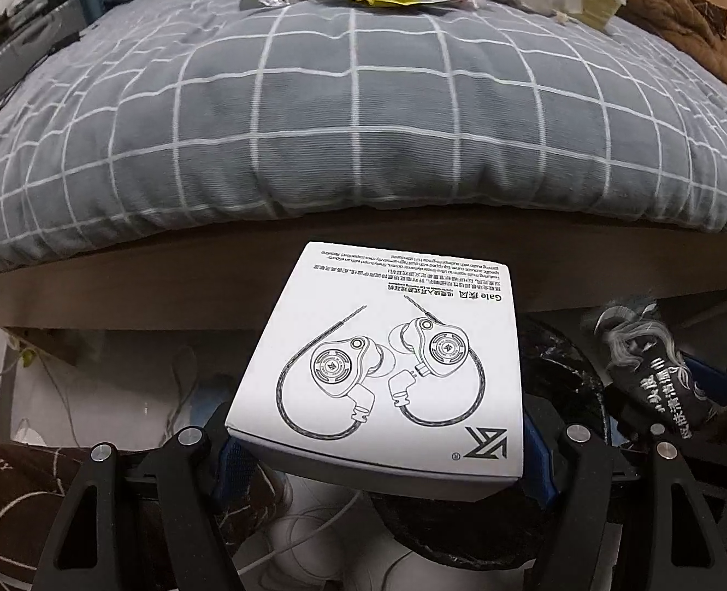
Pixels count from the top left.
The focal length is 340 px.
Q: In this picture, how far from the camera is the spot at pixel x=639, y=386?
[1] 24 centimetres
[2] 12 centimetres
A: [2]
Q: If I drew a straight line from the spot at pixel x=308, y=538 to the spot at pixel x=639, y=386, how long would it be?
[1] 30 centimetres
[2] 56 centimetres
A: [2]
Q: the depth at the spot at pixel x=341, y=352?
[1] 4 centimetres
[2] 8 centimetres
A: [2]
Q: I'd like the distance from the camera to the spot at pixel x=308, y=538.
[1] 66 centimetres
[2] 33 centimetres
[3] 46 centimetres
[4] 23 centimetres
A: [3]
Q: camera to the spot at pixel x=242, y=48 distance pls
[1] 7 centimetres
[2] 14 centimetres
[3] 29 centimetres
A: [2]
